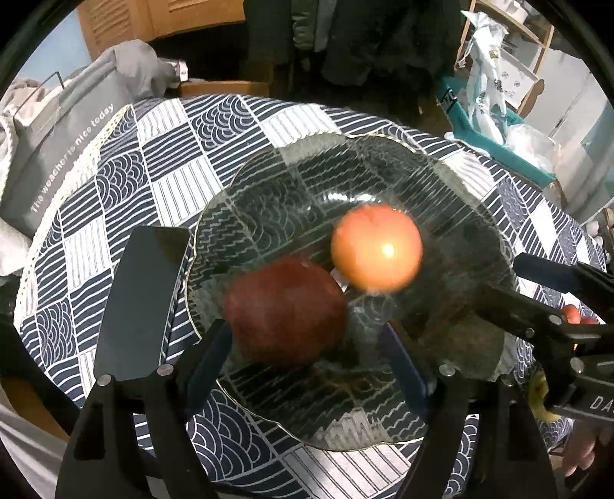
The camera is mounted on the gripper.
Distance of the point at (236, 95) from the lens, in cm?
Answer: Estimated at 23.9 centimetres.
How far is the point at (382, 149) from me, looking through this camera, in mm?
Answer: The point at (382, 149) sits about 195 millimetres away.
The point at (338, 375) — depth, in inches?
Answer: Around 6.0 inches.
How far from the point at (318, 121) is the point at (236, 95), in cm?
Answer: Looks like 11.5 centimetres.
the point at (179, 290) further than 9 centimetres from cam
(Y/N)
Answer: Y.
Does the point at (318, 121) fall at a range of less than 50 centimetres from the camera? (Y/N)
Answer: Y.
